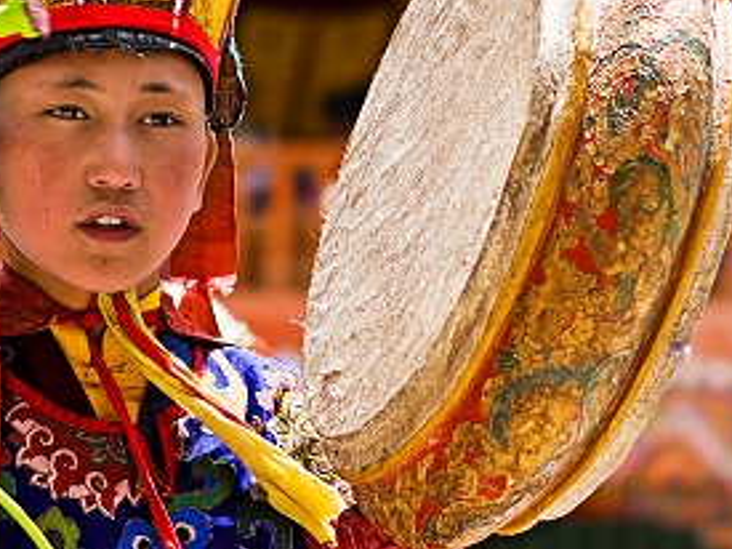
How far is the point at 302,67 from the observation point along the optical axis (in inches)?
569

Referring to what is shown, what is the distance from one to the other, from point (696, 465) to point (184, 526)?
320 inches

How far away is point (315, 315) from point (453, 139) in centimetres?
31

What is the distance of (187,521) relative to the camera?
370 cm

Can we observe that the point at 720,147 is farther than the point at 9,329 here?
No

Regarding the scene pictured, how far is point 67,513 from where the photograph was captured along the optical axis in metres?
3.64

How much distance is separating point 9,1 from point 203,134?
1.23 feet

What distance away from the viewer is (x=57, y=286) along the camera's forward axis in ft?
12.2

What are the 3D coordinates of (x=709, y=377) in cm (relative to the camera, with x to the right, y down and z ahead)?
(100, 30, 1150)

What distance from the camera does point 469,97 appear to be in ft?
11.2

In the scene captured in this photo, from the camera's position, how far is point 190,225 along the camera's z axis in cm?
396

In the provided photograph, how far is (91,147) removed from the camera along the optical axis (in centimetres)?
362

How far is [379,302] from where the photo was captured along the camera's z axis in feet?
11.3

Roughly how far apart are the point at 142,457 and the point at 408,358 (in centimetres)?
49

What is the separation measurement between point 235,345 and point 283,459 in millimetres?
325

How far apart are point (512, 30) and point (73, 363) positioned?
653 mm

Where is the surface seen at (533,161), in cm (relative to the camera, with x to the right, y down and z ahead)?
(13, -9, 315)

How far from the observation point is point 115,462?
3692mm

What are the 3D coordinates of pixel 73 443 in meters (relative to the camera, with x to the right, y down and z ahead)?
(-0.27, 0.16, 3.68)
